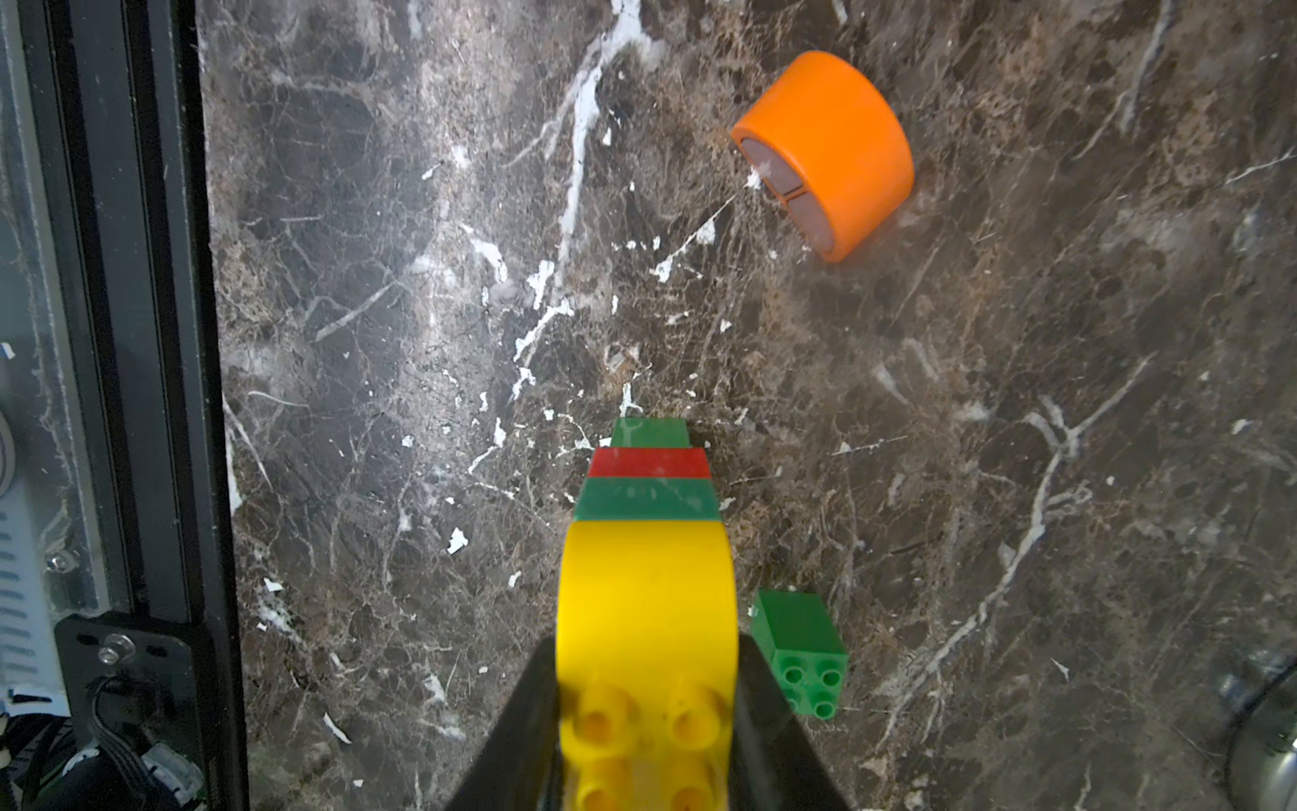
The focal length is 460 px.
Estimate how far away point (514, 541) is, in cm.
22.7
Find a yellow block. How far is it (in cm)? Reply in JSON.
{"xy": [646, 654], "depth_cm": 8.1}
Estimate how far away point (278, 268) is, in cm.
19.6
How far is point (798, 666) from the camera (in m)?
0.19
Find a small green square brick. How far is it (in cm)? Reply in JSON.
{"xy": [637, 432], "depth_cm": 19.3}
